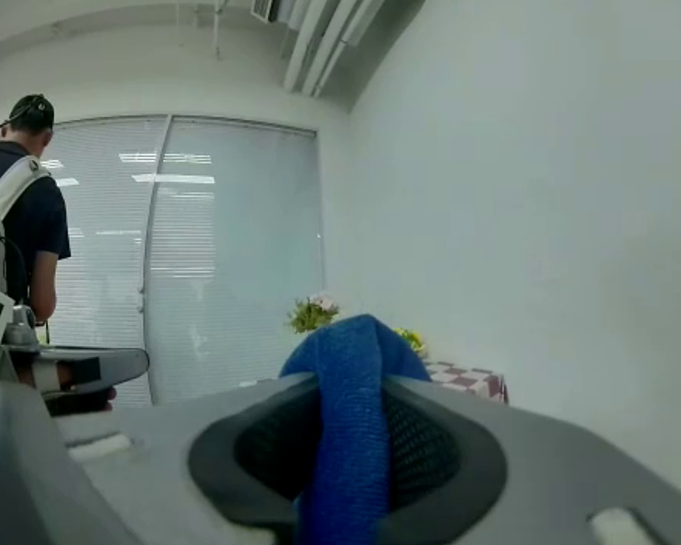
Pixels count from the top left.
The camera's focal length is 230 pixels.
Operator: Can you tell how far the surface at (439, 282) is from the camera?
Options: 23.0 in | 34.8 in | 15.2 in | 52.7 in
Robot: 34.8 in
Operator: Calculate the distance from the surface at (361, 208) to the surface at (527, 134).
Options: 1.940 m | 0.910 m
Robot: 0.910 m
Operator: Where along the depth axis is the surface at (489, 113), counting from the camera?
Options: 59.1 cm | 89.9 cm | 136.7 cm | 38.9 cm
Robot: 59.1 cm
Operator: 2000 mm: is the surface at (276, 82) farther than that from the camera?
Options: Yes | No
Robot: No
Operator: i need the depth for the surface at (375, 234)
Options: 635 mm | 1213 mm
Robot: 1213 mm
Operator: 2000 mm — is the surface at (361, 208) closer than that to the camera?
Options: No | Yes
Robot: Yes
